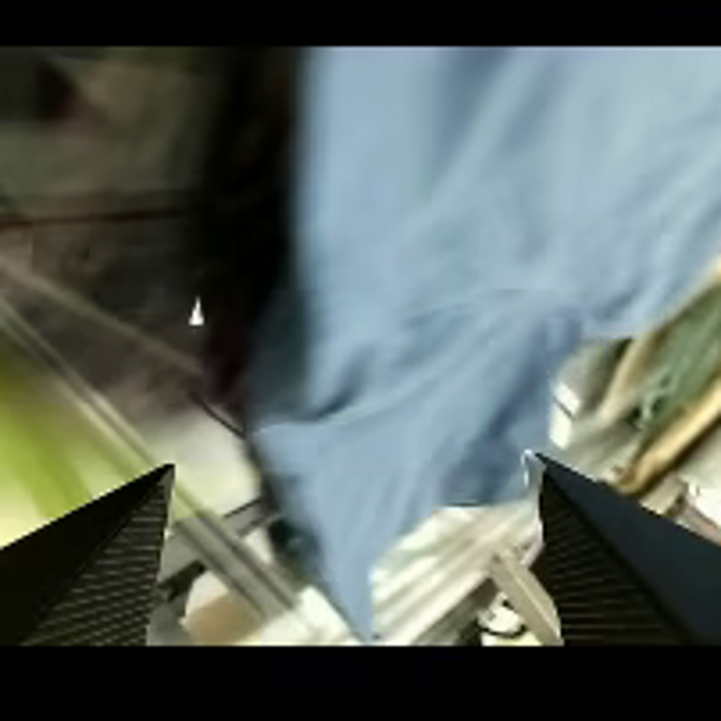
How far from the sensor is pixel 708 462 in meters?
0.89

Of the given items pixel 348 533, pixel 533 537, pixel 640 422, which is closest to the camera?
pixel 348 533

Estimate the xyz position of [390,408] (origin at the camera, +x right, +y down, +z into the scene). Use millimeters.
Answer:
(11, 17, 309)

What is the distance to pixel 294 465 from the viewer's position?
0.937 feet

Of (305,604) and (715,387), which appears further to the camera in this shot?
(715,387)

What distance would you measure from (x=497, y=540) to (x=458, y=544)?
0.172 feet

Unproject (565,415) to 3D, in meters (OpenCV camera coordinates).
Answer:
(0.150, 0.040, 0.628)

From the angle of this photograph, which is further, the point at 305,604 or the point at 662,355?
the point at 662,355

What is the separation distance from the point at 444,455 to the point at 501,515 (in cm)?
26.2

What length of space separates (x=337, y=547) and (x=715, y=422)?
645mm

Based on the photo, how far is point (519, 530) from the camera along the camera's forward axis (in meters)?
0.64

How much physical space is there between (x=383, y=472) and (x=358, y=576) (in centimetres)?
7.0

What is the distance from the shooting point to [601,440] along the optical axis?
2.657 ft

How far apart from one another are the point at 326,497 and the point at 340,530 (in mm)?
34

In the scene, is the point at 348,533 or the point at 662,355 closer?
the point at 348,533

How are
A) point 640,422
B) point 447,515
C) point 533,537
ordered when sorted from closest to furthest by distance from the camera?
1. point 447,515
2. point 533,537
3. point 640,422

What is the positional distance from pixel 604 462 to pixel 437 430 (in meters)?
0.47

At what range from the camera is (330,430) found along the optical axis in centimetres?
28.4

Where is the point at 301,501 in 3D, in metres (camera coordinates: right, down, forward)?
(-0.021, 0.051, 0.309)

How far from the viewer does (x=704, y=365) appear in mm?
853

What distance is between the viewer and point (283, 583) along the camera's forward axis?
37.0 centimetres

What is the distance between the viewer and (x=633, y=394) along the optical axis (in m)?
0.75

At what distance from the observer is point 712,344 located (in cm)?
83.6
